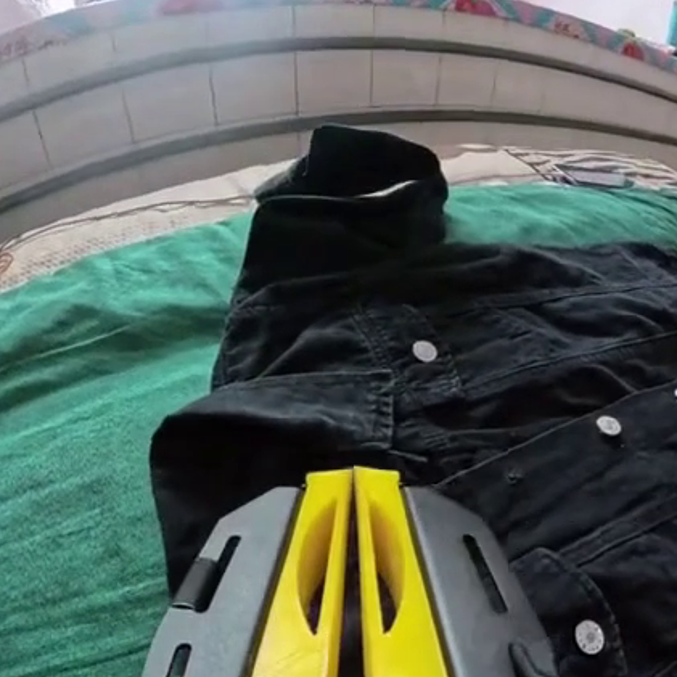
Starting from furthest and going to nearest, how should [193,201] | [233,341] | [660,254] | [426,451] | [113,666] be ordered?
[193,201], [660,254], [233,341], [426,451], [113,666]

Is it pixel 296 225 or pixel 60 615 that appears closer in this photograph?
pixel 60 615

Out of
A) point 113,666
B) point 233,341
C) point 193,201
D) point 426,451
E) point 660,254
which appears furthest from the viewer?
point 193,201

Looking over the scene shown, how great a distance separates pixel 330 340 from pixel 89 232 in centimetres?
44.0

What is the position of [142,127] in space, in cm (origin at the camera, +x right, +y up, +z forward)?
(-50.8, 58.7, 112.9)

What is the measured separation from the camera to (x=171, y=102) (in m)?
1.122

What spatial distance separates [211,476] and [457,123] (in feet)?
5.058

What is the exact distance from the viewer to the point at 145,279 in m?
0.448

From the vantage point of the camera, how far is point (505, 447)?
11.25 inches

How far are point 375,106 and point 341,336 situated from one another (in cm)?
121.8

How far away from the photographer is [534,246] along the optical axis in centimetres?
49.3

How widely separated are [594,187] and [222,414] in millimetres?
746

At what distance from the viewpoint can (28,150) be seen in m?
1.017

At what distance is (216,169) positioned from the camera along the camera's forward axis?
1.280m

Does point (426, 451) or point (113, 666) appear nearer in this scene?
point (113, 666)

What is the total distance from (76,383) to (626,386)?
468 mm

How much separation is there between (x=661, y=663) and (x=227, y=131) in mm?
1397

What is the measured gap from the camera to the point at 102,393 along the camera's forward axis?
354 mm

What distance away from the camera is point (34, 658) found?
7.12 inches

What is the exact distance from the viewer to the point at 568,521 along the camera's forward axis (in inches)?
9.40

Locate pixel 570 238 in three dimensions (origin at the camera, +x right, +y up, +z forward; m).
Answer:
(0.282, 0.139, 0.534)

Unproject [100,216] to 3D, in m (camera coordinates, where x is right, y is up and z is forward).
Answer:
(-0.340, 0.196, 0.622)

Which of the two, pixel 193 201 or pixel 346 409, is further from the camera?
pixel 193 201
